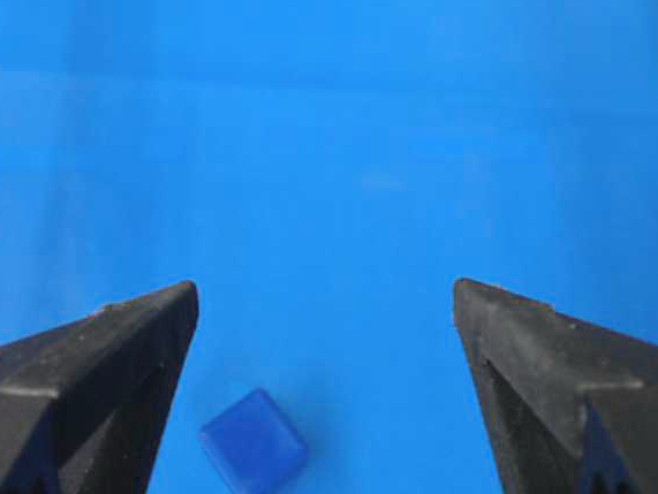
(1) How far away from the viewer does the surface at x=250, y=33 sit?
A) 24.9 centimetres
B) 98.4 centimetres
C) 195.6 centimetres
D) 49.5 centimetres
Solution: D) 49.5 centimetres
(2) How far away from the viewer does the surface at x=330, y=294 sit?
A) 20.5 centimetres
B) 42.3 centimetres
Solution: B) 42.3 centimetres
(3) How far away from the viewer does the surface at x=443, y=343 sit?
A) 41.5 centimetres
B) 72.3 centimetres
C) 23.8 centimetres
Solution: A) 41.5 centimetres
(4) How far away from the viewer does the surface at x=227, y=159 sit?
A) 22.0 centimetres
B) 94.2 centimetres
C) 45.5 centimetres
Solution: C) 45.5 centimetres
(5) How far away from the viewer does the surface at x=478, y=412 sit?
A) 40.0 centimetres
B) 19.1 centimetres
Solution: A) 40.0 centimetres
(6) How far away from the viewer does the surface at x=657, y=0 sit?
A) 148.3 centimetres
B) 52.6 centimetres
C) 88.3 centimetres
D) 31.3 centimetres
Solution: B) 52.6 centimetres
